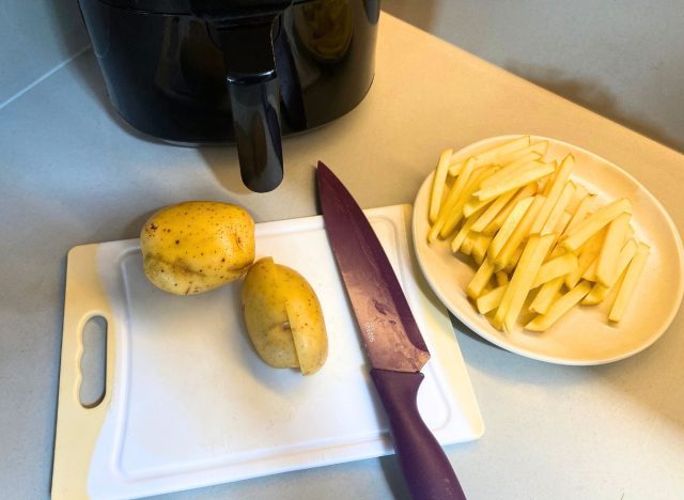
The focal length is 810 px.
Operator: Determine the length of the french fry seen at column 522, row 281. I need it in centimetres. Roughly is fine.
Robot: 8 cm.
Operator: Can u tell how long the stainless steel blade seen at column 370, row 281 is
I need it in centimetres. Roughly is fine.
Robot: 19 cm.
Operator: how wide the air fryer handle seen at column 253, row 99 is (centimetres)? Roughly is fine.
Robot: 3 cm.
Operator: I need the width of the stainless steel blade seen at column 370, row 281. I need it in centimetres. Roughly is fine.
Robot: 4 cm.
